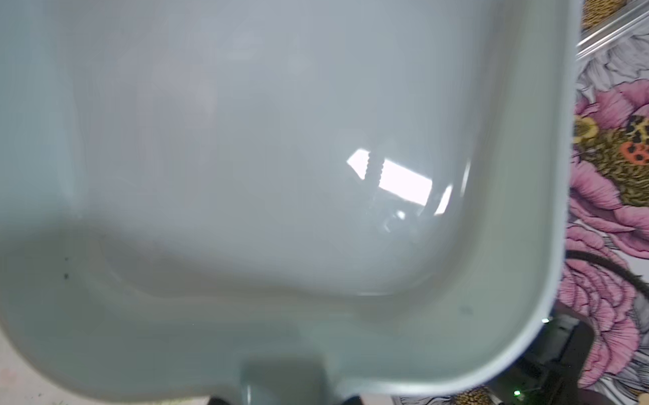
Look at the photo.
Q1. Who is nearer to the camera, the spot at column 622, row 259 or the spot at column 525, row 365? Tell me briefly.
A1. The spot at column 525, row 365 is nearer the lens.

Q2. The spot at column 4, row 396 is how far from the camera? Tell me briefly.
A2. 30.2cm or so.

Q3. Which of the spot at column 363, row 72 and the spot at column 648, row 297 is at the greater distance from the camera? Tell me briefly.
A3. The spot at column 648, row 297, I'd say.

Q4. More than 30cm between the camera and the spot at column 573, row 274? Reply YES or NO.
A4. YES

